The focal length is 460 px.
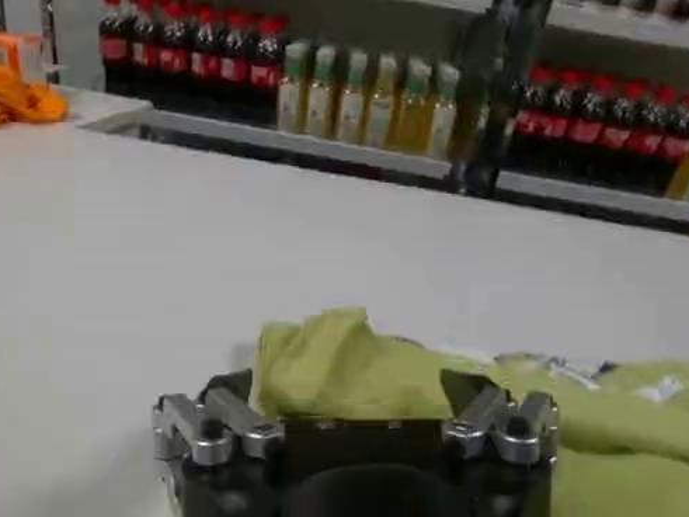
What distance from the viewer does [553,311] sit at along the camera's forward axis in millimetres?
385

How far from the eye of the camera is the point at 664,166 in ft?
3.719

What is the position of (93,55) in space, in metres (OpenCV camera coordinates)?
(-0.669, -0.540, 1.199)

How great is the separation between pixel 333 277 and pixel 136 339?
0.159 metres

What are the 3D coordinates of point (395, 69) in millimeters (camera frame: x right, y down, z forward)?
(115, -435, 1078)

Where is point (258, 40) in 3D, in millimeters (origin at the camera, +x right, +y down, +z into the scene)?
(-196, -496, 1047)

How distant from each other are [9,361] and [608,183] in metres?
1.244

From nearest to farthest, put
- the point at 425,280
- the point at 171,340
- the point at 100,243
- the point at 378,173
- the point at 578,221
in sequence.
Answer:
the point at 171,340 < the point at 100,243 < the point at 425,280 < the point at 578,221 < the point at 378,173

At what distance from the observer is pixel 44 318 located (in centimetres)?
25.6

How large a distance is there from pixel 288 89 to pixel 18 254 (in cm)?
86.4

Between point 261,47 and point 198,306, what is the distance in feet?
3.001

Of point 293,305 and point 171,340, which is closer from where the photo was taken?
point 171,340

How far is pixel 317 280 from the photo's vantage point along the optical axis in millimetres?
358

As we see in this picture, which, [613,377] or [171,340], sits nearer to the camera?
[171,340]

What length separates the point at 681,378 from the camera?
0.301 meters

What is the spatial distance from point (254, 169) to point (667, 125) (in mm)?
1015

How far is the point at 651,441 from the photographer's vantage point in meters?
0.236

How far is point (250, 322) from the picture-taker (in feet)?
0.958

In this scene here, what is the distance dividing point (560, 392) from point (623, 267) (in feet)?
1.031

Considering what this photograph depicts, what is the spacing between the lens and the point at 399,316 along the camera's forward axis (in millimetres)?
331

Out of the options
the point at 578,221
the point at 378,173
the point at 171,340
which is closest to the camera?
the point at 171,340

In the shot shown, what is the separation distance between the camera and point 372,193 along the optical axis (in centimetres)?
58.0
